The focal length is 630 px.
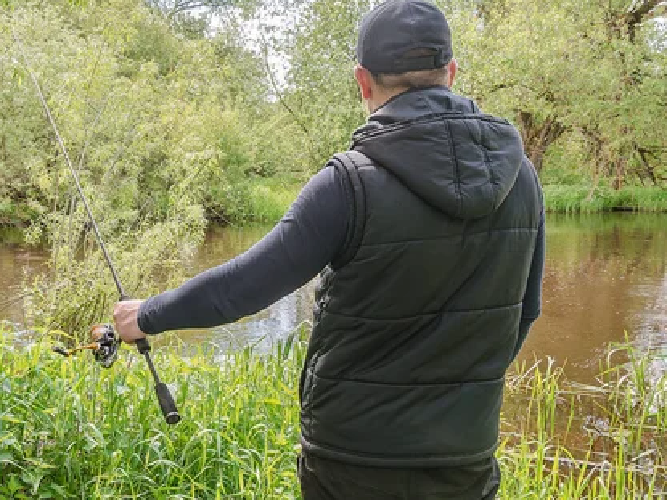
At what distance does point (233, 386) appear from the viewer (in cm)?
347

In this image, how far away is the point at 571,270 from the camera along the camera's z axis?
1263 centimetres

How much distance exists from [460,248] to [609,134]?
1269 cm

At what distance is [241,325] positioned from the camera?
8.60 m

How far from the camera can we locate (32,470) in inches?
96.9

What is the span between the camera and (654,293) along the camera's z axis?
10543 millimetres

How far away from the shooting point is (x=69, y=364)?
10.7 ft

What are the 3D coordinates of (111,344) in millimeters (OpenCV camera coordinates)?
(-729, 311, 2018)

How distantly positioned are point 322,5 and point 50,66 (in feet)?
26.6

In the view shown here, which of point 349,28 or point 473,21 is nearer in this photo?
point 349,28

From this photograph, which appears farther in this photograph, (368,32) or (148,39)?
(148,39)

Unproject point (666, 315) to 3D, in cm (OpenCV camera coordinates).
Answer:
(460, 92, 911)

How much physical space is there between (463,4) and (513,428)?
9154mm

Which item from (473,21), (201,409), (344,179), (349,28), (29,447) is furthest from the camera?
(473,21)

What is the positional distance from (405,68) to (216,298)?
69 cm

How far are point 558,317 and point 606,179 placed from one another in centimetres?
973

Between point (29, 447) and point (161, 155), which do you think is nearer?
point (29, 447)

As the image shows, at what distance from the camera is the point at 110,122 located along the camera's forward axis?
31.1ft

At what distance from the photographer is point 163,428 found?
2949 mm

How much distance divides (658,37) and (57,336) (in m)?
12.0

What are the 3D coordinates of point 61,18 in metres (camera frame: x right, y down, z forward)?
(-7.43, -6.33, 16.88)

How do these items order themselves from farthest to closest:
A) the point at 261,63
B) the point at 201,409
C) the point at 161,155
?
the point at 261,63 > the point at 161,155 > the point at 201,409

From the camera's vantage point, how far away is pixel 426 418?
4.69ft
